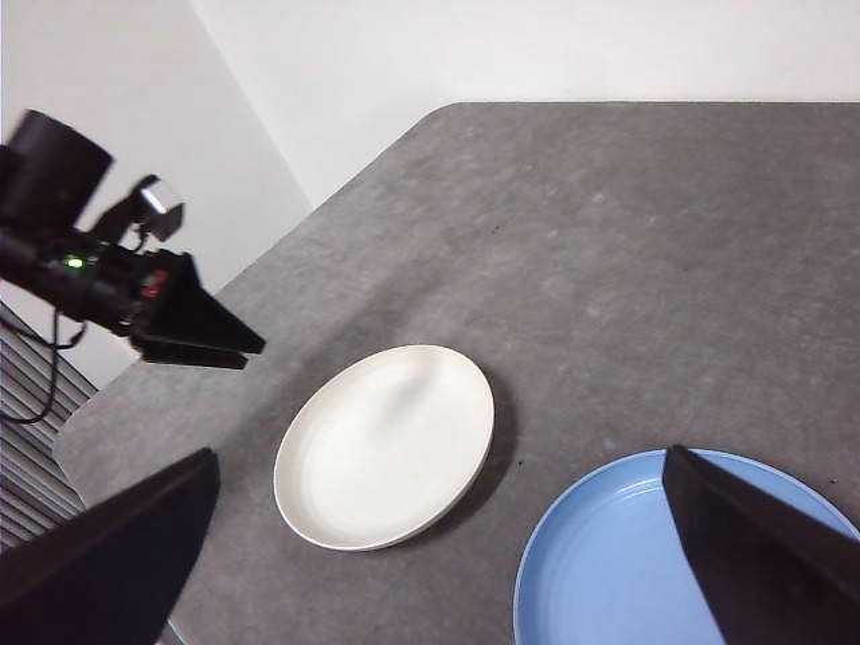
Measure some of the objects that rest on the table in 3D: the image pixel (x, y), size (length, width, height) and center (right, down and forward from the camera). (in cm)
- white oval plate: [387, 446], [19.2, 18.7, 1.9], [-3.8, 10.2, 52.3] cm

